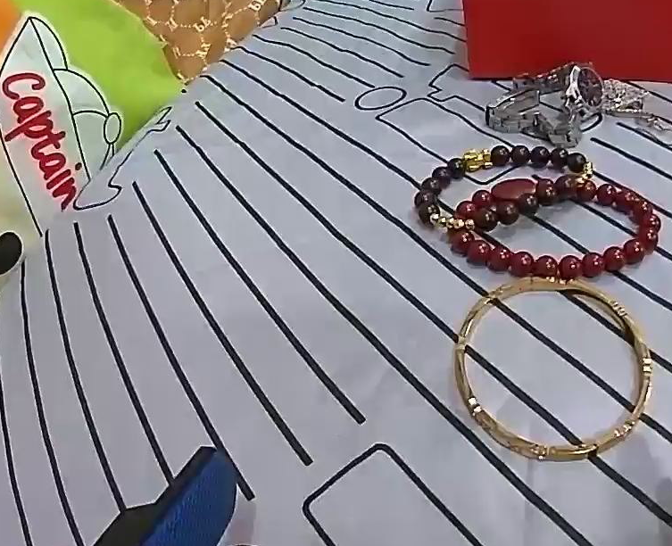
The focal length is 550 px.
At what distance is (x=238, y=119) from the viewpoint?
291 mm

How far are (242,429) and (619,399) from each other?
106mm

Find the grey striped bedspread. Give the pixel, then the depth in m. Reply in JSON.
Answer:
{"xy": [294, 331], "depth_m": 0.176}

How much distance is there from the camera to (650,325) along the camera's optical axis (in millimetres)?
141

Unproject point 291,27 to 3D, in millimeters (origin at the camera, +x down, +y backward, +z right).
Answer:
(-186, -390, -41)

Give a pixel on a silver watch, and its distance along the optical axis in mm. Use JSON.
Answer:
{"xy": [557, 99], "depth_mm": 235}

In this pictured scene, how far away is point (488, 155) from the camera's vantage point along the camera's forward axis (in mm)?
209

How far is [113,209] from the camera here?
26.0 centimetres

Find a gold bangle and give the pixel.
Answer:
(552, 371)

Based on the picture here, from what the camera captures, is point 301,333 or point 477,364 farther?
point 301,333

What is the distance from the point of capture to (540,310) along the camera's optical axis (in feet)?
0.52

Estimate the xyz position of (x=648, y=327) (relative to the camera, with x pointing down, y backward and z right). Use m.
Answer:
(0.016, -0.140, 0.090)

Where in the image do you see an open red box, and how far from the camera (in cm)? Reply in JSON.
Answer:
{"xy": [668, 14], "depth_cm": 20.2}

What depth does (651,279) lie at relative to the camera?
15.3cm

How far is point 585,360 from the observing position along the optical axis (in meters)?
0.14

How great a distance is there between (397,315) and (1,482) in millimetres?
155

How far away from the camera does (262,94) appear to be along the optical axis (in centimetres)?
30.7

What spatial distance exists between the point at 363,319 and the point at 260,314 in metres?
0.04

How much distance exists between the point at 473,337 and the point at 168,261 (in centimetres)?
12.7

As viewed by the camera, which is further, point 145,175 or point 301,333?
point 145,175

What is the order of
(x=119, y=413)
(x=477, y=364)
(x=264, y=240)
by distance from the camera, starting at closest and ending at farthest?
1. (x=477, y=364)
2. (x=119, y=413)
3. (x=264, y=240)
